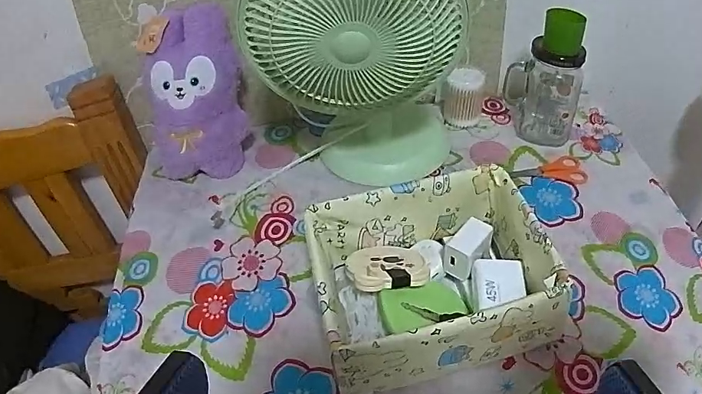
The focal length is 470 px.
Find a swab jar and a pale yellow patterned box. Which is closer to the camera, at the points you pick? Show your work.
Swab jar: at (464, 96), depth ≈ 61.7 cm
Pale yellow patterned box: at (448, 356), depth ≈ 36.4 cm
Comparison: 36.4 < 61.7
Closer: pale yellow patterned box
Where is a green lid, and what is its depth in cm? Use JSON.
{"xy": [565, 31], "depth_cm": 50.6}
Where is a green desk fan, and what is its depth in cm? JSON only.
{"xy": [352, 47], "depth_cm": 39.1}
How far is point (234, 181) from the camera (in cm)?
58.7
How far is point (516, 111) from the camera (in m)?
0.683
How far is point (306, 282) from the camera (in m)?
0.477
